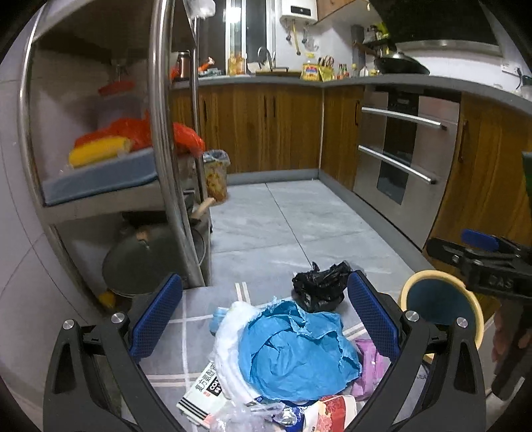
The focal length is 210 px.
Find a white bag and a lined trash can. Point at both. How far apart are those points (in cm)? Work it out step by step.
White bag: pixel (229, 332), depth ~ 25.9 cm
Lined trash can: pixel (216, 176), depth ~ 116.2 cm
Difference across the image ~ 46.7 cm
Depth difference = 116.2 - 25.9 = 90.3 cm
Total distance = sqrt(difference across the image**2 + depth difference**2) = sqrt(46.7**2 + 90.3**2) = 101.7 cm
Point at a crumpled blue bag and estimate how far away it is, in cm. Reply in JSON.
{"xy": [296, 356], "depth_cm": 22.6}
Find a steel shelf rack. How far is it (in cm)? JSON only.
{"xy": [163, 166], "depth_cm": 28.3}
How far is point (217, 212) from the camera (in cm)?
117.6
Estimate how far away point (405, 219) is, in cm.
75.0
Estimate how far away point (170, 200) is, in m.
0.311
